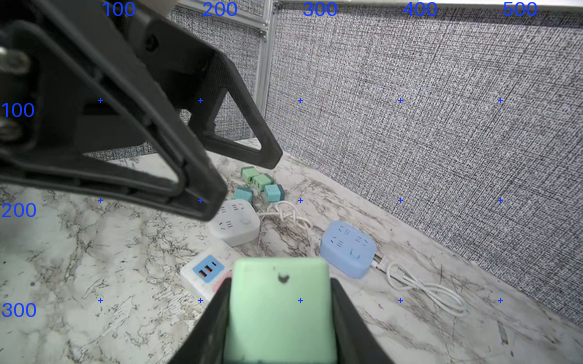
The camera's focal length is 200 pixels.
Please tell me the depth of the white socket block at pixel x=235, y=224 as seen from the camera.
15.9 inches
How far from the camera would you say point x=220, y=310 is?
2.9 inches
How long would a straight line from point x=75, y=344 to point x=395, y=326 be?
16.9 inches
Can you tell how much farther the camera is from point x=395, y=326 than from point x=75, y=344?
3.2 inches
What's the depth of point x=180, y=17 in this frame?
23.4 inches
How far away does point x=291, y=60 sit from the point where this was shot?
29.5 inches
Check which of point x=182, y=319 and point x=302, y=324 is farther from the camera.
point x=182, y=319
